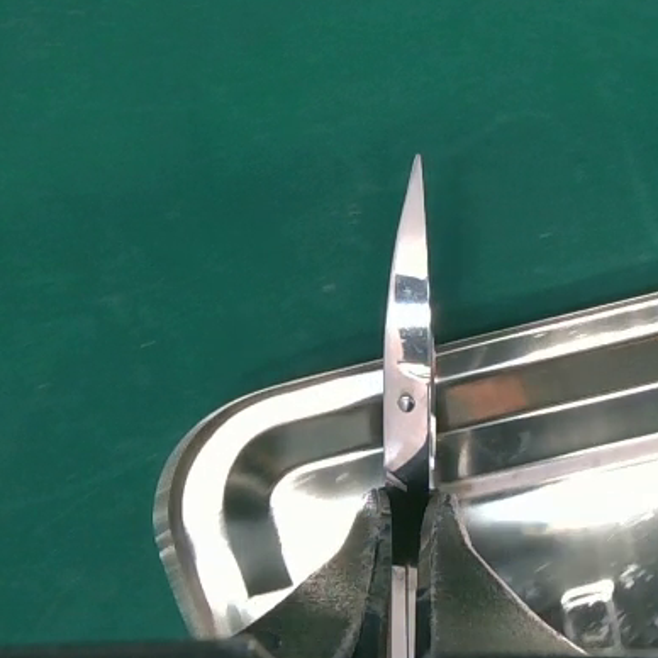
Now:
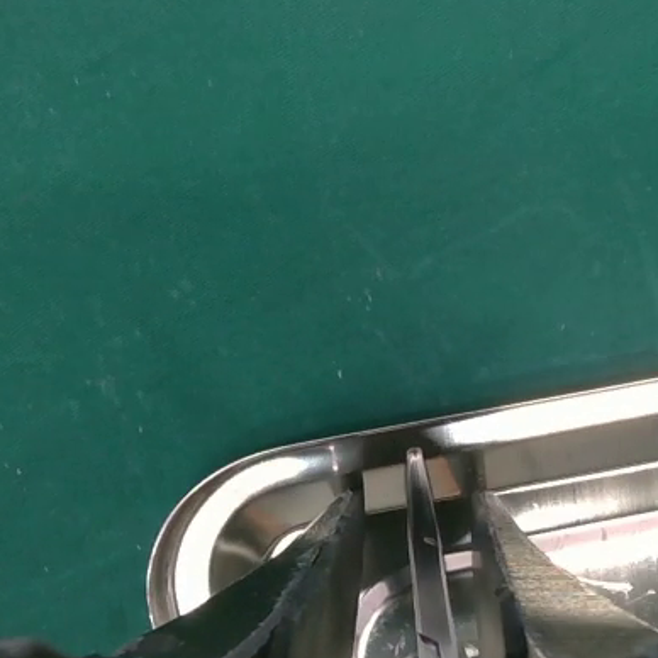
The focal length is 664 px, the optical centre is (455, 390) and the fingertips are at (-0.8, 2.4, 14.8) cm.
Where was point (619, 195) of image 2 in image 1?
[600, 99]
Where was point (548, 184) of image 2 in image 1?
[526, 91]
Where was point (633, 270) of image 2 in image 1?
[616, 176]
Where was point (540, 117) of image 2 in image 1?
[515, 23]
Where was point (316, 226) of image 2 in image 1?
[299, 143]
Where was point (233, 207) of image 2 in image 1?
[221, 129]
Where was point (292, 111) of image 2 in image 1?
[273, 31]
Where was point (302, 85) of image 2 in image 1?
[282, 3]
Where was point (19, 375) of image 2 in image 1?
[41, 294]
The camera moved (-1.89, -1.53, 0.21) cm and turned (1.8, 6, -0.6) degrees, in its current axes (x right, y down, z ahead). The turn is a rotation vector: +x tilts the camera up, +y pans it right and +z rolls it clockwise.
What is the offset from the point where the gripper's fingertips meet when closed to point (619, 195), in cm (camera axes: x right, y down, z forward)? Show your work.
In image 1: (600, 99)
Lens distortion: small
With the camera's turn undone = (600, 99) rotated by (-1.8, -6, 0.6) degrees = (530, 129)
Disparity in x = 530 - 619 = -89 px
Pixels from centre = 530 - 455 = 75 px
Depth = (focal length · move right - pixels from centre · move ahead) / disparity = (664 · (-1.89) - 75 · 0.21) / (-89) = (-1254.96 - 15.75) / (-89) = -1270.71 / (-89) = 14.3 cm
Right of the camera = (x - centre x) · depth / focal length = (619 - 455) · 14.3 / 664 = 3.5 cm
Down from the camera = (y - centre y) · depth / focal length = (195 - 390) · 14.3 / 664 = -4.2 cm
From the fingertips = (right, down, depth) - fingertips = (3.5, -4.2, 14.3) - (-0.8, 2.4, 14.8) = (4.3, -6.6, -0.5) cm
Between the fingers? no
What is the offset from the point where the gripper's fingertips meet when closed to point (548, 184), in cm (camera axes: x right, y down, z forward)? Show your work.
In image 1: (526, 91)
Lens distortion: small
With the camera's turn undone = (526, 91) rotated by (-1.8, -6, 0.6) degrees = (459, 118)
Disparity in x = 459 - 548 = -89 px
Pixels from centre = 459 - 455 = 4 px
Depth = (focal length · move right - pixels from centre · move ahead) / disparity = (664 · (-1.89) - 4 · 0.21) / (-89) = (-1254.96 - 0.84) / (-89) = -1255.8 / (-89) = 14.1 cm
Right of the camera = (x - centre x) · depth / focal length = (548 - 455) · 14.1 / 664 = 2.0 cm
Down from the camera = (y - centre y) · depth / focal length = (184 - 390) · 14.1 / 664 = -4.4 cm
From the fingertips = (right, down, depth) - fingertips = (2.0, -4.4, 14.1) - (-0.8, 2.4, 14.8) = (2.8, -6.8, -0.7) cm
Between the fingers? no
